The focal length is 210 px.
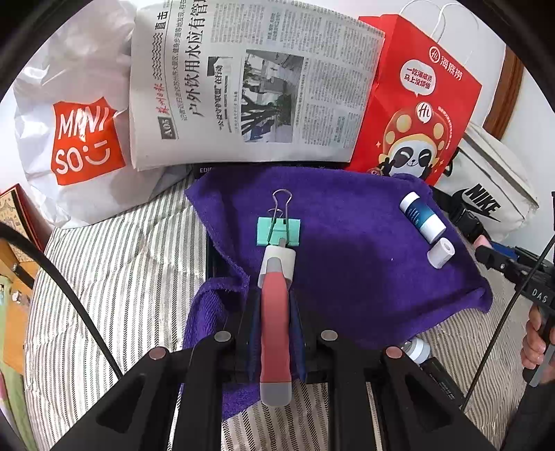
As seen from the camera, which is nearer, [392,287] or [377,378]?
[377,378]

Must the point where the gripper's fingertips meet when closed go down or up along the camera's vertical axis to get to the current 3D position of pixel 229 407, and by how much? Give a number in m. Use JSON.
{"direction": "down", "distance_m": 0.082}

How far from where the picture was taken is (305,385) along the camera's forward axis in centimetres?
13.4

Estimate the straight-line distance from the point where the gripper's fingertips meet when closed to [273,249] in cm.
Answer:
5.1

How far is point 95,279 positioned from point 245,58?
0.267 metres

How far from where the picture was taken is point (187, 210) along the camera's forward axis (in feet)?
0.763

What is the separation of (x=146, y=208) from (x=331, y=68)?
26.9cm

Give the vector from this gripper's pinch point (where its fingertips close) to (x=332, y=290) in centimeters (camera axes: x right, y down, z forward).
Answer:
(5.4, 1.1, 5.6)

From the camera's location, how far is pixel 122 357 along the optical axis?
0.404 feet

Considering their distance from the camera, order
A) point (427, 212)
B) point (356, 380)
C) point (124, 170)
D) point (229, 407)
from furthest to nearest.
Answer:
1. point (427, 212)
2. point (124, 170)
3. point (229, 407)
4. point (356, 380)

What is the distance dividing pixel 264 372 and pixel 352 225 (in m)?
0.200

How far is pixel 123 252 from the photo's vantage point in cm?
18.4

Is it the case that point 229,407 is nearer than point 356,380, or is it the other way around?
point 356,380

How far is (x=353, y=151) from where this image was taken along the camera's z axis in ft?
0.846

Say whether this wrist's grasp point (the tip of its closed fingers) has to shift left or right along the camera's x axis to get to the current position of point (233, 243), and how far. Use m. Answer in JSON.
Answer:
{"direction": "left", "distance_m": 0.036}

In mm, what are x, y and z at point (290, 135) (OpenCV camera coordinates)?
(18, -118, 215)

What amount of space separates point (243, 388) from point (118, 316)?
0.127 metres

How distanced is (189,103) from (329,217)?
0.193 m

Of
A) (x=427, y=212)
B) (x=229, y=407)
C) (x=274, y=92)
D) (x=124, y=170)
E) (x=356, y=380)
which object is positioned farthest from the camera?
(x=427, y=212)

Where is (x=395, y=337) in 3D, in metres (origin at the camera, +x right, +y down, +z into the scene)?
(0.094, 0.074, 0.132)

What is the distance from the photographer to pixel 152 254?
18.9 centimetres

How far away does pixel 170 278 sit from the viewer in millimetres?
178

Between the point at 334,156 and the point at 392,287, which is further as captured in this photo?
the point at 334,156

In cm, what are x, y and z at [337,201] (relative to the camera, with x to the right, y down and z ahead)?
(8.3, -5.1, 26.4)

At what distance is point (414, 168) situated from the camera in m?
0.285

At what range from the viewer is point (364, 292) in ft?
0.620

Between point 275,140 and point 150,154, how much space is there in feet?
0.455
